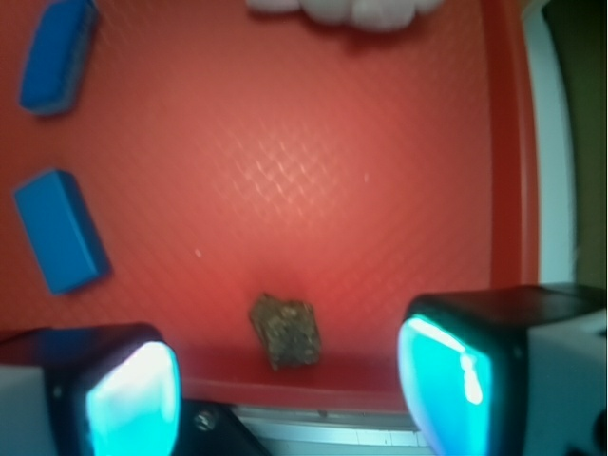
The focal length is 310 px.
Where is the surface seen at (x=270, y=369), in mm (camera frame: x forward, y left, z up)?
(159, 9, -70)

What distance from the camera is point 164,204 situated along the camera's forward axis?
0.554 feet

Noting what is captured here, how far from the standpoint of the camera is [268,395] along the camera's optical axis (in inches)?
5.80

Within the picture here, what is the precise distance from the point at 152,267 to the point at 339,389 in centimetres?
11.4

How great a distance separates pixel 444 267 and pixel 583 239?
0.085 metres

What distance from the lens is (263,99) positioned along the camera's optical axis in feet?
0.571

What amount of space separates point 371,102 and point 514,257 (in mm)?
114

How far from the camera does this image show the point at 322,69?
0.578 feet

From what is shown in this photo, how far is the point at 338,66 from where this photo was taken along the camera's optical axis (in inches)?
6.95

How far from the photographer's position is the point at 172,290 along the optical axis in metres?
0.166

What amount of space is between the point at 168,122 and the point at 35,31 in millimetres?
96

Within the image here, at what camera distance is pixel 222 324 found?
166mm

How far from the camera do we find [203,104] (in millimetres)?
173

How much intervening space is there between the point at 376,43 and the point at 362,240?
0.116m

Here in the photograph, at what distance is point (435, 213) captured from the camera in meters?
0.172

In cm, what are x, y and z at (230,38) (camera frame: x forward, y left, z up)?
(17.6, 3.4, 11.2)

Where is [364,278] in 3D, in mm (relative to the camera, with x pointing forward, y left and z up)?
(169, -41, -25)

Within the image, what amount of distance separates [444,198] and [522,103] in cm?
6.7
